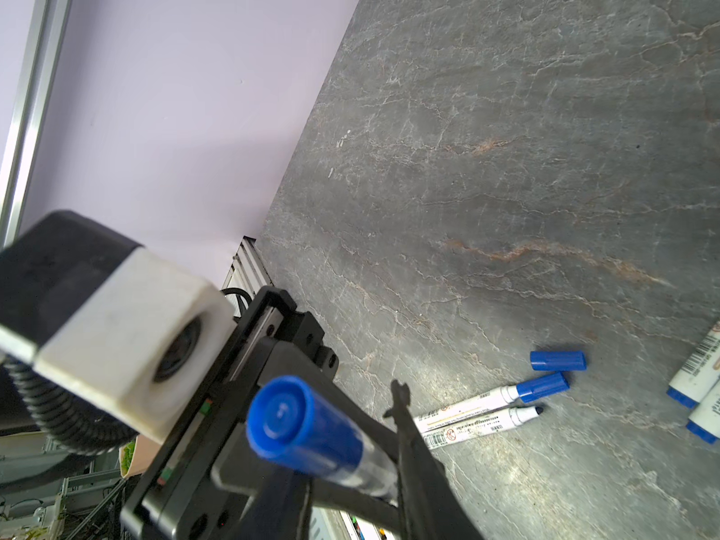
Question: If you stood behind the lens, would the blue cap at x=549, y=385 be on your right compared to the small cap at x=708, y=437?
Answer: No

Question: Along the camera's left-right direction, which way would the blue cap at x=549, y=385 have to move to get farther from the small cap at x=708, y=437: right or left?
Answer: Left

